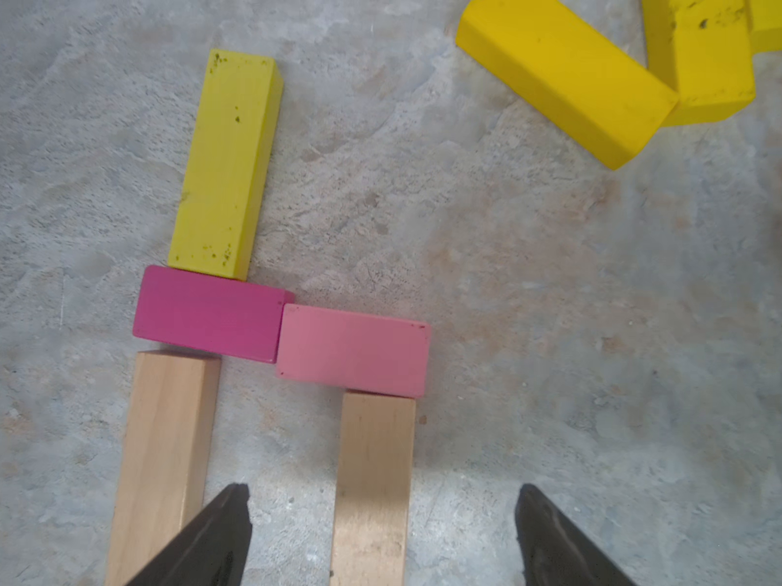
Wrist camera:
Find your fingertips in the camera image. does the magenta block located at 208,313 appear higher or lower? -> The magenta block located at 208,313 is higher in the camera image.
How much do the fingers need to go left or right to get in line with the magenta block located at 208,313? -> It comes to 7.2cm left.
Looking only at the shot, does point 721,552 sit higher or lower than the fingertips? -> In the shot, point 721,552 appears lower than the fingertips.
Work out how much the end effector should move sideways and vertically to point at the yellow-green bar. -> Go 6.6cm left and 7.8cm up.
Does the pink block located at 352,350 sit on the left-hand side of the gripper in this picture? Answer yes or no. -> Yes
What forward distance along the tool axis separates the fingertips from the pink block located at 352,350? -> The pink block located at 352,350: 5.1cm.
